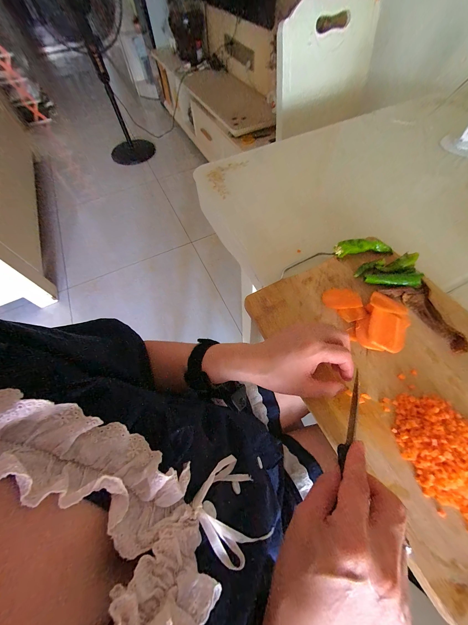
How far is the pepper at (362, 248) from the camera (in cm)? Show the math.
Edges: (333, 252), (391, 248)
True size ~ 9.0 cm
Size in pixels = sqrt((391 - 333)**2 + (252 - 248)**2) = 58 px
Focal length ~ 220 px
Distance = focal length * true size / size in pixels = 220 * 9.0 / 58 = 34.1 cm
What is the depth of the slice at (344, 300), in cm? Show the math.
Edges: (321, 300), (360, 297)
True size ~ 5.4 cm
Size in pixels = sqrt((360 - 321)**2 + (300 - 297)**2) = 39 px
Distance = focal length * true size / size in pixels = 220 * 5.4 / 39 = 30.5 cm
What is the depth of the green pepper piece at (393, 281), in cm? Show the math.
Edges: (363, 277), (422, 280)
True size ~ 8.3 cm
Size in pixels = sqrt((422 - 363)**2 + (280 - 277)**2) = 59 px
Distance = focal length * true size / size in pixels = 220 * 8.3 / 59 = 30.9 cm
